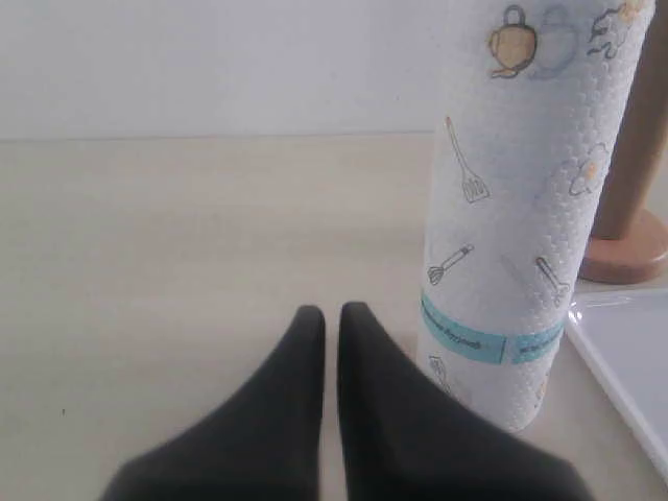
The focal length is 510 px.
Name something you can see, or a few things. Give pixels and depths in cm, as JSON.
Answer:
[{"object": "roll", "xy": [522, 209], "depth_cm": 22.1}, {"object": "tray", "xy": [637, 365], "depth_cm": 34.5}]

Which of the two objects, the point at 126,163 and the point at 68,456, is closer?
the point at 68,456

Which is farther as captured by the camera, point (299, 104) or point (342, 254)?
point (299, 104)

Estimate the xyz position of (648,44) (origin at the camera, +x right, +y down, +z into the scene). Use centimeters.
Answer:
(21.1, -12.2, 34.6)

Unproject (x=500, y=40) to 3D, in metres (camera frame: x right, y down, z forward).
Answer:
(0.063, -0.070, 0.193)

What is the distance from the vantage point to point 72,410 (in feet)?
1.035

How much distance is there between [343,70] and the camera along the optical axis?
625mm

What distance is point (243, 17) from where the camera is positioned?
1.908 feet

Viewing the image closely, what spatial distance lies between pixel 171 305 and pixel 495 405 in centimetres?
24.3

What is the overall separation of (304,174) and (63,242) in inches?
9.87

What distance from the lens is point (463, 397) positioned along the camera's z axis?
0.953ft

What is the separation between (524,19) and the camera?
0.608 feet

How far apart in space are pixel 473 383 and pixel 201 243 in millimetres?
277

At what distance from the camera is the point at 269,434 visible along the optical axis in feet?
0.208

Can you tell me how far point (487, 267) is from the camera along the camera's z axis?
0.793ft

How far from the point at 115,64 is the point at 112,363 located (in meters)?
0.392

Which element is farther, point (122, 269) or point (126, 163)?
point (126, 163)

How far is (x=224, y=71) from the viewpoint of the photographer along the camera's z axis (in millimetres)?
615
